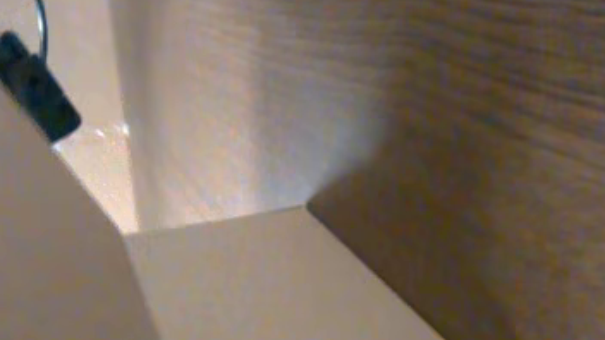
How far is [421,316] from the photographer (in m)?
0.219

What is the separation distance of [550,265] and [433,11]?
0.090 meters

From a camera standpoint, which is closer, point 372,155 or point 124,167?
point 372,155

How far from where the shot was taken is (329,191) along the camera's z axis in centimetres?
27.8

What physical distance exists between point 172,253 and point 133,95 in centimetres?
59.7

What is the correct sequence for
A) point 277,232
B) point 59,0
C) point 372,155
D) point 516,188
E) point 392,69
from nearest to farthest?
1. point 516,188
2. point 392,69
3. point 372,155
4. point 277,232
5. point 59,0

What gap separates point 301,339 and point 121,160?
0.839 metres

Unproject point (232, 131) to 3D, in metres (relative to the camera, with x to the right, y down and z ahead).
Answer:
(-0.050, -0.027, 0.403)

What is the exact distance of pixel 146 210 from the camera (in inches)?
33.27

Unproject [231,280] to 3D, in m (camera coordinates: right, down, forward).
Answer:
(-0.030, 0.047, 0.233)

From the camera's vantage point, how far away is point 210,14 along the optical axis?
0.417 m

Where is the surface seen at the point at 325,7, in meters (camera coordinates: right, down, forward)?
(0.010, -0.073, 0.257)

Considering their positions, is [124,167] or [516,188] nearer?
[516,188]

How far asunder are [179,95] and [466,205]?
40.3 centimetres

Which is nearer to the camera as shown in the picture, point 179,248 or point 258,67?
point 179,248

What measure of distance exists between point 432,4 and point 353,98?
0.064m

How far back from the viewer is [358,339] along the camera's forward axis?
203 mm

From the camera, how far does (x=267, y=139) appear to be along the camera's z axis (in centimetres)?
34.5

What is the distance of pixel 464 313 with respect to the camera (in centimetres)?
19.4

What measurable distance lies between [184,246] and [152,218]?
59.1 cm

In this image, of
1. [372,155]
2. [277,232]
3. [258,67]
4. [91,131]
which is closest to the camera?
[372,155]

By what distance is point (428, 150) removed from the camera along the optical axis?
0.661 feet

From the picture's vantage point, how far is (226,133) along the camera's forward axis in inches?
16.61
